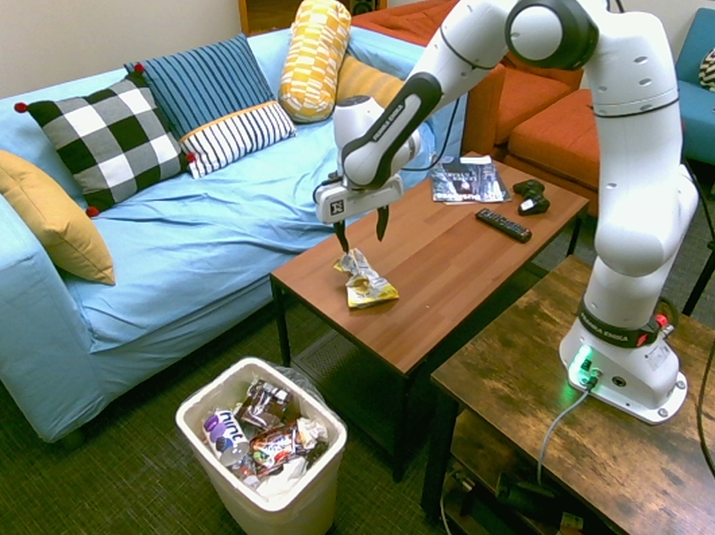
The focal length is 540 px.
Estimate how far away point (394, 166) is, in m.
0.972
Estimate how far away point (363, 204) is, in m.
1.152
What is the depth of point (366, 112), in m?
1.021
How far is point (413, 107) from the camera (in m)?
0.864
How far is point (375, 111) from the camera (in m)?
1.025
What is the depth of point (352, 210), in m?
1.146
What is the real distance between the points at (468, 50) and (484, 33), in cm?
3.5
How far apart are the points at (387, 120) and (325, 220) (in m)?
0.312
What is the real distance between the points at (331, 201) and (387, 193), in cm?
13.6
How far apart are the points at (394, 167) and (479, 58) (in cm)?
25.3
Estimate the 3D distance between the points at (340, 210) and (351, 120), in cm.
20.4
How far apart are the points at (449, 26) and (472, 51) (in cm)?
5.3
